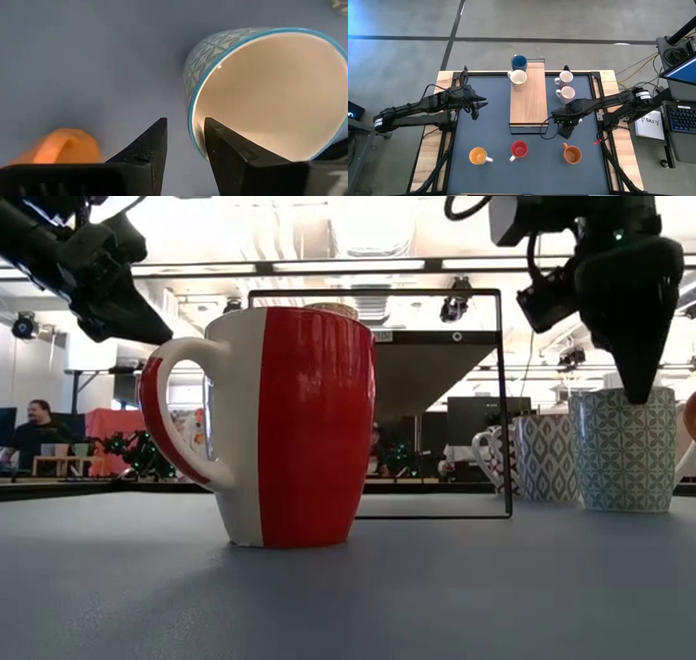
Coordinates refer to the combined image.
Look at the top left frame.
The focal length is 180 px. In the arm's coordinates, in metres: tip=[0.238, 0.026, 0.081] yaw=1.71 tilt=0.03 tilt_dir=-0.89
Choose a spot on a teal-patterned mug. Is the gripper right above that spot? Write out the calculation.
Teal-patterned mug: pixel (261, 93)
Where the gripper would land: (191, 128)
Error right in the picture ≈ 0.056 m
Error up in the picture ≈ 0.011 m
Picture right, in the arm's axes = (cos(yaw), sin(yaw)) = (cos(1.71), sin(1.71)) = (-0.139, 0.990)
Picture up, in the arm's axes = (-sin(yaw), cos(yaw)) = (-0.990, -0.139)
Move = error right · picture right + error up · picture up = 0.056 · (-0.139, 0.990) + 0.011 · (-0.990, -0.139) = (-0.019, 0.054) m
Target = tip + move = (0.238, 0.026) + (-0.019, 0.054) = (0.219, 0.080) m
Length of the move = √((-0.019)² + 0.054²) = 0.057 m
Lined up (within 0.02 m)? 0.057 ≥ 0.02, so no
